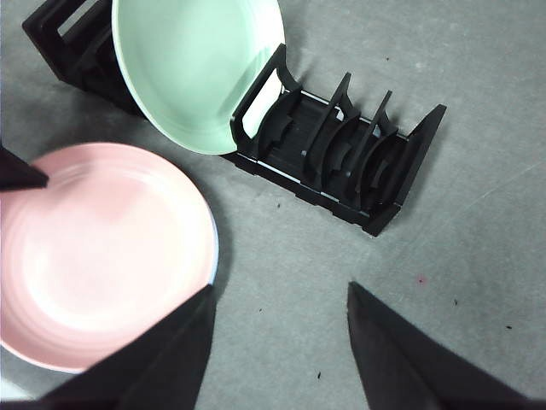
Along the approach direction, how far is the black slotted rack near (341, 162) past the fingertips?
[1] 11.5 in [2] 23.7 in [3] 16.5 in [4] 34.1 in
[1] 11.5 in
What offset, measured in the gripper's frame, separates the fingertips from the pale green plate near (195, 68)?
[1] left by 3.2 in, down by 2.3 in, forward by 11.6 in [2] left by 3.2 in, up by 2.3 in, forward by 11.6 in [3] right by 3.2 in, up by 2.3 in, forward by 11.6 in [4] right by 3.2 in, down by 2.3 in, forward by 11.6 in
[2] left by 3.2 in, up by 2.3 in, forward by 11.6 in
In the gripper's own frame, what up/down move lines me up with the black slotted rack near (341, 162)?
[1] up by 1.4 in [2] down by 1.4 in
[2] down by 1.4 in
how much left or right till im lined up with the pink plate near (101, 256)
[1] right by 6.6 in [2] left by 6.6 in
[2] left by 6.6 in
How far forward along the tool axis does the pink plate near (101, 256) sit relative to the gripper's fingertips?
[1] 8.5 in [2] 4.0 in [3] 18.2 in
[1] 8.5 in
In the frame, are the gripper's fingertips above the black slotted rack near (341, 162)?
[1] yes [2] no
[2] no
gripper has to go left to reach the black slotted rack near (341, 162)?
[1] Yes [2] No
[2] No
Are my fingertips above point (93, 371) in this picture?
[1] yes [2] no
[1] yes
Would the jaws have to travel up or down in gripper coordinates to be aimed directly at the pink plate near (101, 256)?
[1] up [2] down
[2] down
